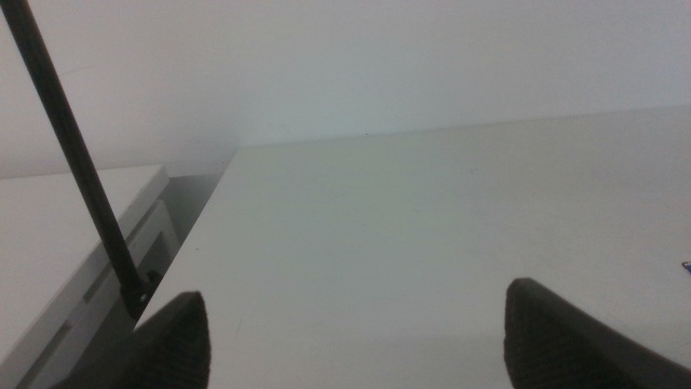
At what distance from the camera does the spot at [514, 90] appear, in centimetres? Return JSON.
Answer: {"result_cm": 59.3}
i need the depth for the thin black rod at [76, 162]
I need it in centimetres. Return JSON.
Answer: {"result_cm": 42.0}
which is nearer, the spot at [177, 77] or the spot at [498, 358]
Return JSON.
Answer: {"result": "spot at [498, 358]"}
Tell me the distance between the camera and the spot at [466, 360]. I need it in centimetres. Return JSON.
Answer: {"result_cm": 29.5}
Looking at this photo, is the spot at [130, 162] farther from the camera than the spot at [636, 310]? Return JSON.
Answer: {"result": true}
Are the camera and the spot at [310, 103] more than 150 cm apart? Return JSON.
Answer: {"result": false}
